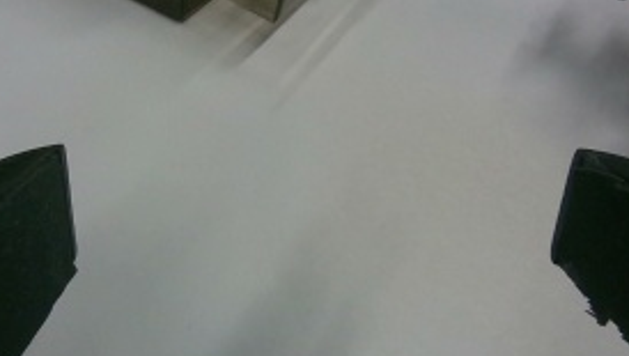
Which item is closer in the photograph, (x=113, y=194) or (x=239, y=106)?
(x=113, y=194)

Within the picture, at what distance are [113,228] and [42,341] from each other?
0.182 feet

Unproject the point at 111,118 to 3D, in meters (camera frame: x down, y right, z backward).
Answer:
(-0.033, -0.111, -0.262)

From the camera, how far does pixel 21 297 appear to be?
0.235 feet

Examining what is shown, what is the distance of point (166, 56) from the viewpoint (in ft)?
0.976

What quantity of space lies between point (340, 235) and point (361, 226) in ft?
0.041

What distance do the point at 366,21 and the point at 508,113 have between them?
0.375 feet

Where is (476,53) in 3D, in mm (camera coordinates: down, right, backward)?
(-87, 112, -355)

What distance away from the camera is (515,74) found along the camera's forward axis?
34.9 cm

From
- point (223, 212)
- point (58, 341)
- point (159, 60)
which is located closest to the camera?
point (58, 341)

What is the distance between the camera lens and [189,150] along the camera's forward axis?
0.853 ft

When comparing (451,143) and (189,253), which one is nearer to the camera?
(189,253)

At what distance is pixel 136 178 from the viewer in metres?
0.244

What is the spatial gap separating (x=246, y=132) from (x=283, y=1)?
0.253ft

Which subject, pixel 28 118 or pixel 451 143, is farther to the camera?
pixel 451 143

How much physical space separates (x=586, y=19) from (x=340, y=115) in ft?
0.800

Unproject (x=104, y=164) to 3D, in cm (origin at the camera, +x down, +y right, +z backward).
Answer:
(-0.7, -10.7, -24.5)

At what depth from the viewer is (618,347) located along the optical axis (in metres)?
0.244

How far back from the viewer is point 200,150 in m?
0.262

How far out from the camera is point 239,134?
273 millimetres

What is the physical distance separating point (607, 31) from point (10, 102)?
42.6 centimetres

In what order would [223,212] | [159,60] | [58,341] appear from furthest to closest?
[159,60], [223,212], [58,341]

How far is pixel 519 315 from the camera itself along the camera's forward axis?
244 millimetres
